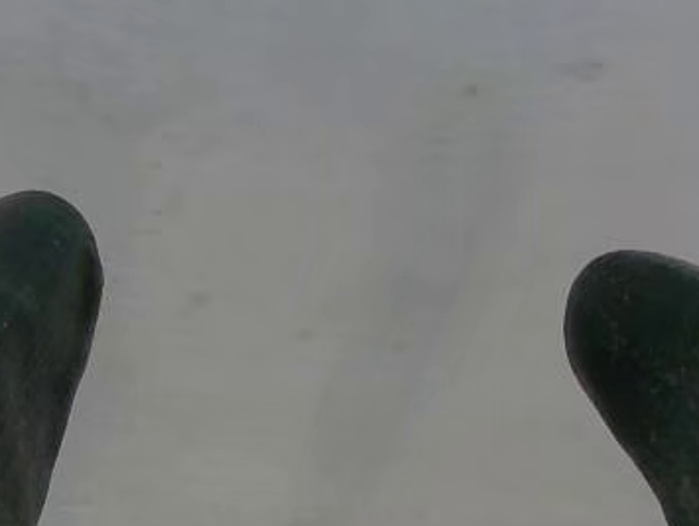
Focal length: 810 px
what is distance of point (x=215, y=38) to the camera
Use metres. 0.450 metres.
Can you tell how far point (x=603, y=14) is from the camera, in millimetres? 488 millimetres.
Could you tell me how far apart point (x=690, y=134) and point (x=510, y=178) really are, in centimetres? 12.7 centimetres.
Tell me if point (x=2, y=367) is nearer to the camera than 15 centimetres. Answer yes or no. Yes.
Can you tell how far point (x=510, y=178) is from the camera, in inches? 22.0 inches.
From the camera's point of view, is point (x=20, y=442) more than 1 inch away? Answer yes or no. Yes.
